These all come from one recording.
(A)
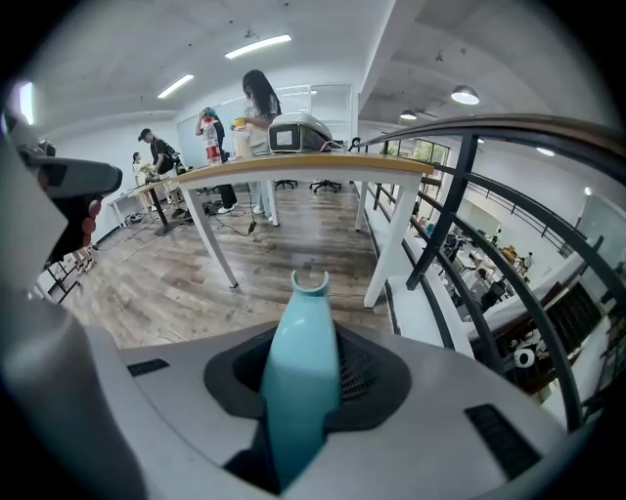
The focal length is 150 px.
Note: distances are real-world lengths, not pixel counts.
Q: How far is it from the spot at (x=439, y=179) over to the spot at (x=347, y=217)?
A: The segment joining the spot at (x=439, y=179) and the spot at (x=347, y=217) has a length of 6.82 meters.
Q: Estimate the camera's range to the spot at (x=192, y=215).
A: The spot at (x=192, y=215) lies at roughly 0.62 meters from the camera.
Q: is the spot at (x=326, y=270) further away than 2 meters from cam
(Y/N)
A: N
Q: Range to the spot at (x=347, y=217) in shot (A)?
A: The estimated depth of the spot at (x=347, y=217) in shot (A) from the camera is 1.81 meters.
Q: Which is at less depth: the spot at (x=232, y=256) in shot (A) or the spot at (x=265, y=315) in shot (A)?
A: In the comparison between the spot at (x=232, y=256) in shot (A) and the spot at (x=265, y=315) in shot (A), the closer to the camera is the spot at (x=265, y=315) in shot (A).
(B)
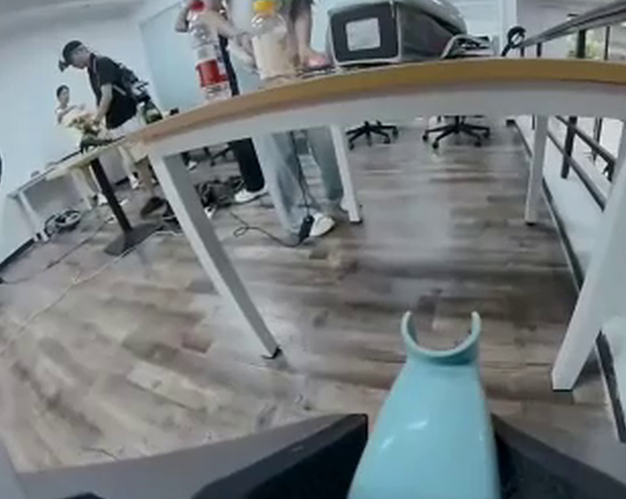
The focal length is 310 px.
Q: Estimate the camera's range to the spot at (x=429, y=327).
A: Measured from the camera, the spot at (x=429, y=327) is 0.92 meters away.
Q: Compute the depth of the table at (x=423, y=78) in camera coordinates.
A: From the lens, the table at (x=423, y=78) is about 0.35 meters away.
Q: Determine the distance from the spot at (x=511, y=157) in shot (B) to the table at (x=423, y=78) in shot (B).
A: The vector from the spot at (x=511, y=157) in shot (B) to the table at (x=423, y=78) in shot (B) has a length of 2.22 meters.
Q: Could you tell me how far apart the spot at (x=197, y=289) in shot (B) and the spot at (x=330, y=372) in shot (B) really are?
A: The estimated distance from the spot at (x=330, y=372) in shot (B) to the spot at (x=197, y=289) in shot (B) is 0.90 meters.
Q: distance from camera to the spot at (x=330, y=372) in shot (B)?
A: The depth of the spot at (x=330, y=372) in shot (B) is 0.90 meters.
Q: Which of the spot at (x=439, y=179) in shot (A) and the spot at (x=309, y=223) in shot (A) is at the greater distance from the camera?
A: In terms of distance to the camera, between the spot at (x=439, y=179) in shot (A) and the spot at (x=309, y=223) in shot (A) the larger belongs to the spot at (x=439, y=179) in shot (A).
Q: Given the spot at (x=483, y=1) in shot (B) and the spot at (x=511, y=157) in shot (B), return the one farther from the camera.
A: Between the spot at (x=511, y=157) in shot (B) and the spot at (x=483, y=1) in shot (B), the one that lies farther from the camera is the spot at (x=483, y=1) in shot (B).
